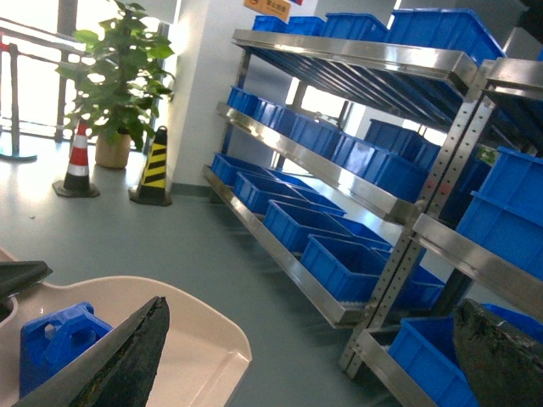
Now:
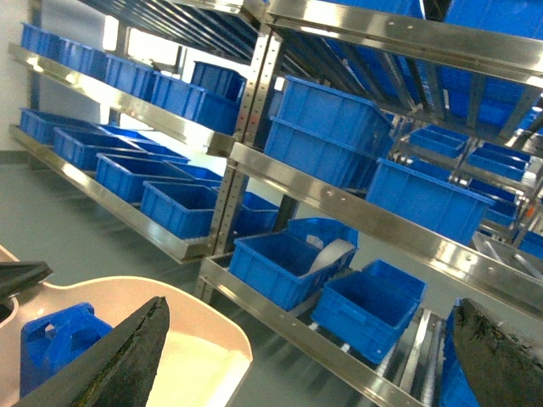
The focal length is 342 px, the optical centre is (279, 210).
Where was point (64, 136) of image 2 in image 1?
[243, 179]
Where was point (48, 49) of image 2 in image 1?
[247, 107]
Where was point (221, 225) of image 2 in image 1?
[385, 296]
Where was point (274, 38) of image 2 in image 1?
[484, 104]
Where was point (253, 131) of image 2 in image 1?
[441, 201]
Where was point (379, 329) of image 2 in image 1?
out of view
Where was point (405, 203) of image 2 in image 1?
out of view
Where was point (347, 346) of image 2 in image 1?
out of view
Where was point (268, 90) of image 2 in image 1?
[467, 159]
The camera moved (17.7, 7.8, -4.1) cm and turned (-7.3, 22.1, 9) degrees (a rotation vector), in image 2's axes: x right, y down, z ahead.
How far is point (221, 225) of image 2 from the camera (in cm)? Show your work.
Same point in image 1: (385, 296)
Lens distortion: small
With the camera's turn undone = (385, 296) rotated by (7.3, -22.1, -9) degrees = (257, 241)
Disparity in x = 257 - 221 = 36 px
Pixels from centre = 257 - 279 = -22 px
Depth = (focal length * move right - pixels from centre * move ahead) / disparity = (342 * 17.7 - (-22) * (-4.1)) / 36 = (6053.4 - 90.2) / 36 = 5963.2 / 36 = 165.6 cm
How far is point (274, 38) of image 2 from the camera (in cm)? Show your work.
Same point in image 1: (484, 104)
Lens distortion: small
With the camera's turn undone = (484, 104) rotated by (7.3, -22.1, -9) degrees = (318, 52)
Disparity in x = 318 - 274 = 44 px
Pixels from centre = 318 - 279 = 39 px
Depth = (focal length * move right - pixels from centre * move ahead) / disparity = (342 * 17.7 - 39 * (-4.1)) / 44 = (6053.4 - (-159.9)) / 44 = 6213.3 / 44 = 141.2 cm
